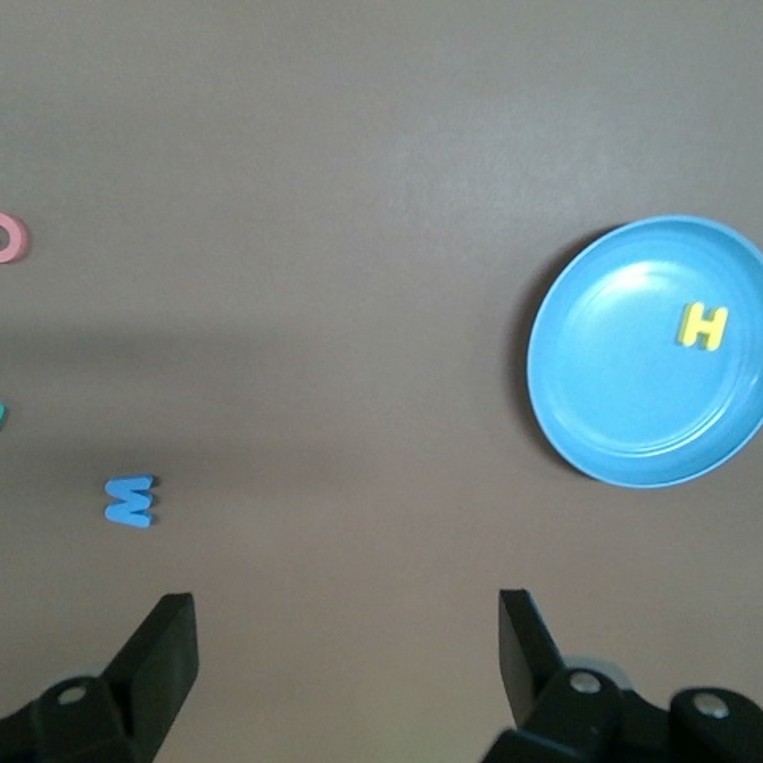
the blue plate seen at 650,382 up/down offset (gripper frame):
up: 26 mm
forward distance from fingertips along the approach axis to the blue plate seen at 650,382:
300 mm
the blue plate seen at 650,382 L-R distance from jaws:
right: 211 mm
